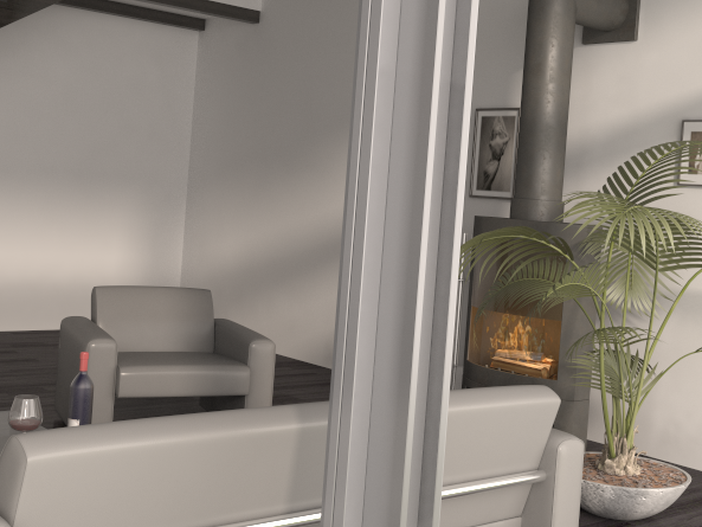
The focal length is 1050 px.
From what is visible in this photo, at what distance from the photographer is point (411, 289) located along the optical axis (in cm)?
232

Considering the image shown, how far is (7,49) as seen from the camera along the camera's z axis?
851cm

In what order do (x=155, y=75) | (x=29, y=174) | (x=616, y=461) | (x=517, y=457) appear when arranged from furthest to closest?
1. (x=155, y=75)
2. (x=29, y=174)
3. (x=616, y=461)
4. (x=517, y=457)

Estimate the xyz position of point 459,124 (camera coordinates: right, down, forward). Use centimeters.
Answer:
(25, -31, 235)

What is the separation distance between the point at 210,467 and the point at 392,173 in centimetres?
89

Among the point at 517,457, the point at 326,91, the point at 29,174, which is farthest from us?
the point at 29,174

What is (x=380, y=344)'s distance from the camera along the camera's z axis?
240 centimetres

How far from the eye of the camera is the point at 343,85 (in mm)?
7856

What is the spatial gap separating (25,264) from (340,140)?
2880mm

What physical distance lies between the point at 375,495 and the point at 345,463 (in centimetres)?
10

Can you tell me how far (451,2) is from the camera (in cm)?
235

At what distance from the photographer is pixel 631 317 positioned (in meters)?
5.78

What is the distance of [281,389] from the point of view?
22.9 feet

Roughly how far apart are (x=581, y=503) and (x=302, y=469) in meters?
1.99

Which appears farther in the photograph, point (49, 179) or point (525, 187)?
point (49, 179)

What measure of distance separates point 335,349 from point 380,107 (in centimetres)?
59

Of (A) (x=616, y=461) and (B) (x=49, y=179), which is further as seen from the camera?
(B) (x=49, y=179)

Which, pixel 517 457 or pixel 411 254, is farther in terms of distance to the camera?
pixel 517 457

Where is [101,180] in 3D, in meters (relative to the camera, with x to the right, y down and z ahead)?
(-2.13, -0.71, 9.12)

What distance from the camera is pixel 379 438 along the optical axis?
2399 mm

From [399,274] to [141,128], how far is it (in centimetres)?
731

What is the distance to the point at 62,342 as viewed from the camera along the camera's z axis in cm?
564

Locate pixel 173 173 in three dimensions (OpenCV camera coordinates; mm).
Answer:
(-1588, -812, 9529)
